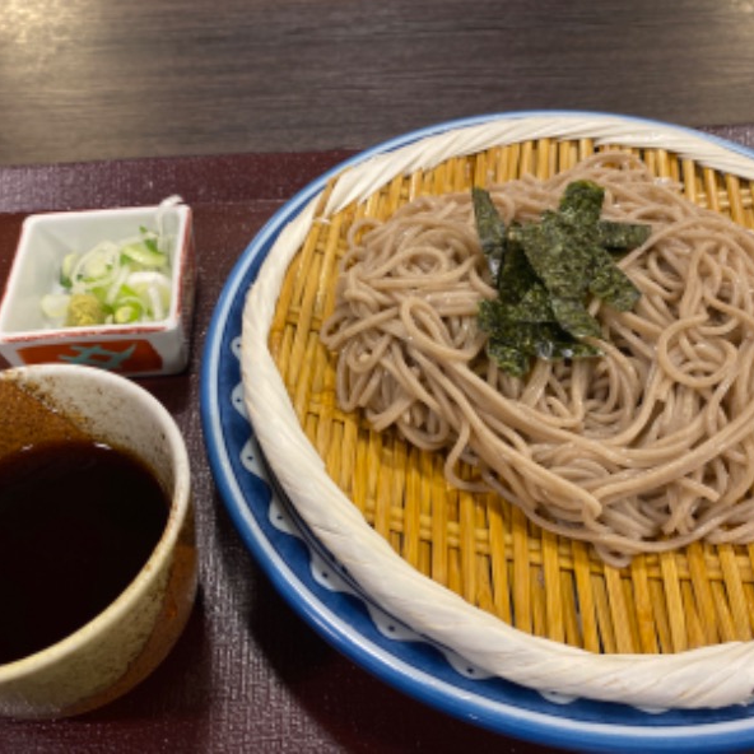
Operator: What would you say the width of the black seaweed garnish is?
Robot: Around 0.060 meters
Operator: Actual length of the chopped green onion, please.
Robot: Around 0.049 meters
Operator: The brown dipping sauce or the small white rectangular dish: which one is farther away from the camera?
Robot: The small white rectangular dish
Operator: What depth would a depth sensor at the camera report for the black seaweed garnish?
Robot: Around 0.269 meters
